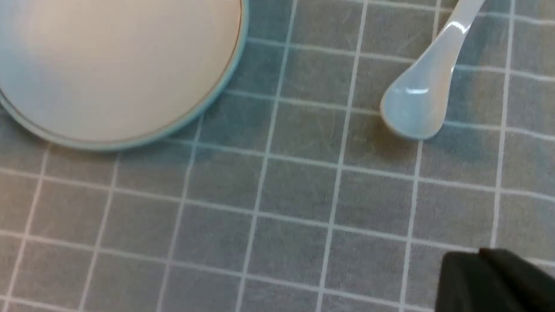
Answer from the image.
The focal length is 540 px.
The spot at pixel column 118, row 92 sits 36.1 centimeters from the camera.
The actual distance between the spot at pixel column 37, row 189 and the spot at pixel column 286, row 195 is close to 16.5 centimeters.
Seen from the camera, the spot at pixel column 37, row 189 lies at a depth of 35.8 centimeters.
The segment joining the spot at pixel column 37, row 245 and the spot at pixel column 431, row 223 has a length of 25.1 centimeters.
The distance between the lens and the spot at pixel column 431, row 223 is 33.3 centimeters.
